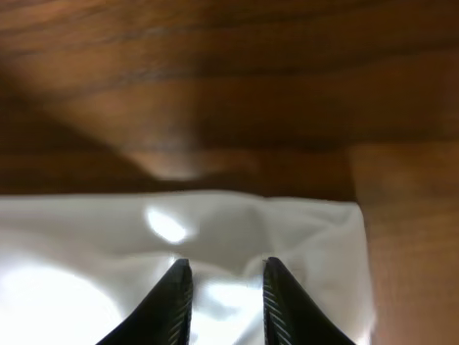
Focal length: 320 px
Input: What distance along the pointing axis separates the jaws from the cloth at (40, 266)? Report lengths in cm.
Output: 2.6 centimetres
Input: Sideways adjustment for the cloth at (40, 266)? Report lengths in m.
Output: Left by 0.075 metres
